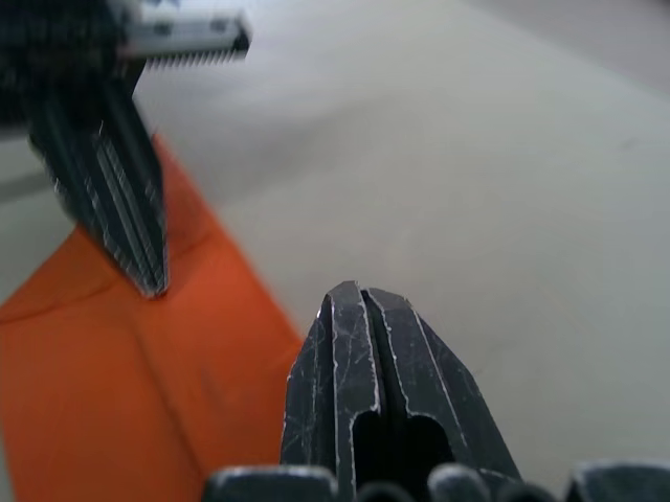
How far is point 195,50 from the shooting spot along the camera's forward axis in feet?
0.474

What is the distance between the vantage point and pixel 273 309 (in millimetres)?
127

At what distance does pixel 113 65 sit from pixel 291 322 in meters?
0.100

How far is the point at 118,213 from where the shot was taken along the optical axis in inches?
4.84

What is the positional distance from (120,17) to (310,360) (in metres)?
0.122

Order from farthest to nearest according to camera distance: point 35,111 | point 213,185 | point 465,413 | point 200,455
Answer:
point 213,185 > point 35,111 > point 200,455 > point 465,413

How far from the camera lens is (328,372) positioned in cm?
6.6

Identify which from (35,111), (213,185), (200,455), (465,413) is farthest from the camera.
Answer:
(213,185)

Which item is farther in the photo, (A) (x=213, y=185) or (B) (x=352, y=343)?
(A) (x=213, y=185)

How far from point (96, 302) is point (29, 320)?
0.062 ft

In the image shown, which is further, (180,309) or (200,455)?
(180,309)

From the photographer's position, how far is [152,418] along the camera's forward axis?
10.3 centimetres

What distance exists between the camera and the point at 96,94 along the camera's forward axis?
0.132 metres

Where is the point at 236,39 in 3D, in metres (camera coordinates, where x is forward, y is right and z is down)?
(0.151, -0.037, -0.078)

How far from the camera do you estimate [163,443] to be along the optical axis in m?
0.100

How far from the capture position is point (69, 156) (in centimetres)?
12.0

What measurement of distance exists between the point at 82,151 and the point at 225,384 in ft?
0.269

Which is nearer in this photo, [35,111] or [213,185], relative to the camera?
[35,111]

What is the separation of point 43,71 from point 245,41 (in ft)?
0.223

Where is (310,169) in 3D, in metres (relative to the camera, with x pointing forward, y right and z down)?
(0.176, -0.011, -0.033)

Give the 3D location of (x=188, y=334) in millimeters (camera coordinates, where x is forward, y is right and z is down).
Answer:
(119, -43, 25)

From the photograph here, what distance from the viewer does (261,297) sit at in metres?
0.130

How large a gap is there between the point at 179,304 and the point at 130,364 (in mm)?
21
